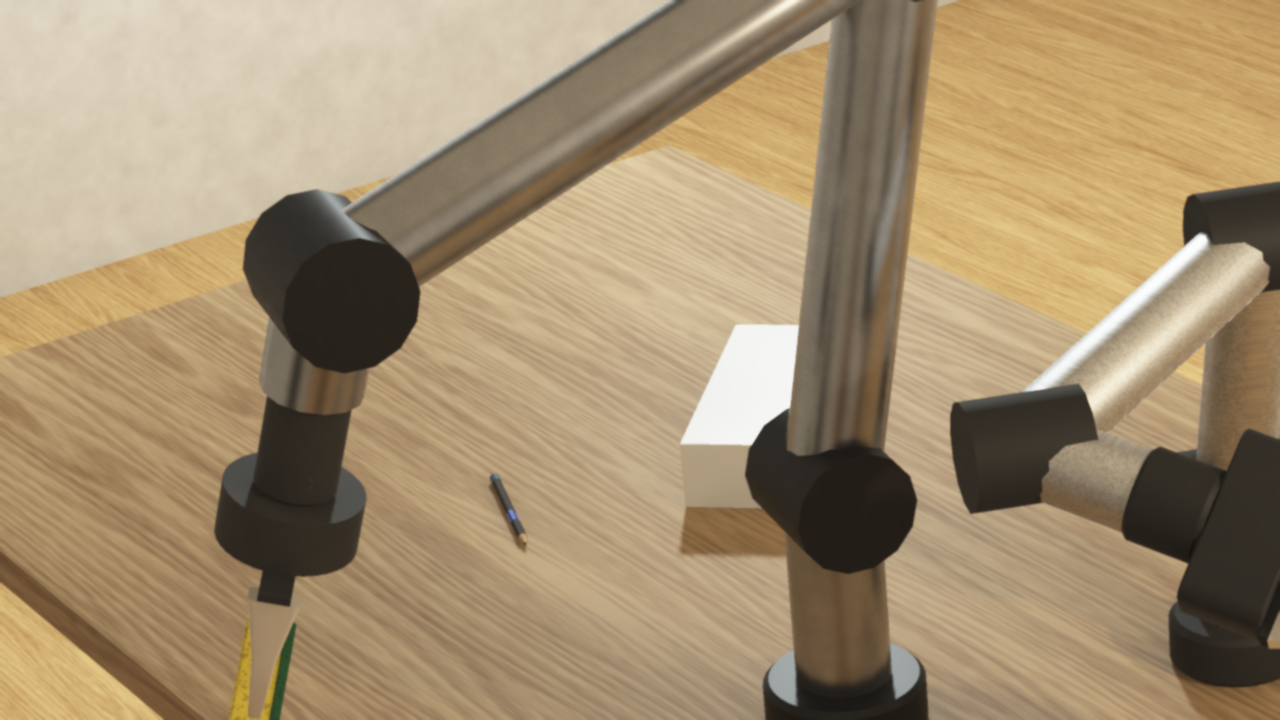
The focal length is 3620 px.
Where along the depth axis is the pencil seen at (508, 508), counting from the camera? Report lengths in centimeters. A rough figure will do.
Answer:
About 264 cm from the camera.
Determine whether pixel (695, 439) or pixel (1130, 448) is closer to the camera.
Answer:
It's pixel (1130, 448).
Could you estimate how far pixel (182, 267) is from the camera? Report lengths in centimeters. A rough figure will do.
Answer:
The depth is 558 cm.
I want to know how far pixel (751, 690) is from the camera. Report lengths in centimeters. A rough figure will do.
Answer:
Around 238 cm.
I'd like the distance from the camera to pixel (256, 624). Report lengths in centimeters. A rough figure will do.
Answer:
Close to 208 cm.
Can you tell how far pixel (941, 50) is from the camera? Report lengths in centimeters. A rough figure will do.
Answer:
I'd estimate 618 cm.
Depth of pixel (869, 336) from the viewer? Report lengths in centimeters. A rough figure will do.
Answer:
Looks like 220 cm.
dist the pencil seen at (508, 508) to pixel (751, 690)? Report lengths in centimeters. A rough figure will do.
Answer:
Best guess: 33 cm.
